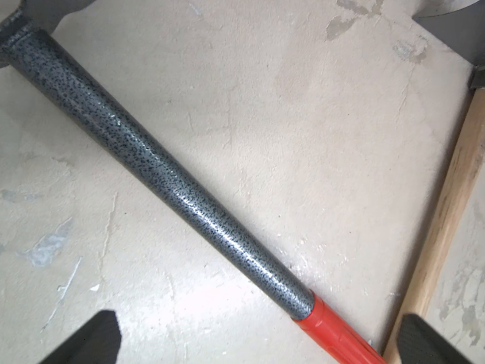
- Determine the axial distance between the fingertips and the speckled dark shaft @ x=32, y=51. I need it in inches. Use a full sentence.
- Along the tool axis, the speckled dark shaft @ x=32, y=51 sits beyond the tool tip by 3.1 in.
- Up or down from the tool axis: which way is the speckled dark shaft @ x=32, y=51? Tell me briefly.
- Go up.
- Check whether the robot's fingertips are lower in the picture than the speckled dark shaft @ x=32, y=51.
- Yes.
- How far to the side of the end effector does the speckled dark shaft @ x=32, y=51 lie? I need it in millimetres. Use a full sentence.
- Compared with the fingertips, the speckled dark shaft @ x=32, y=51 sits off to the side by 104 mm to the left.
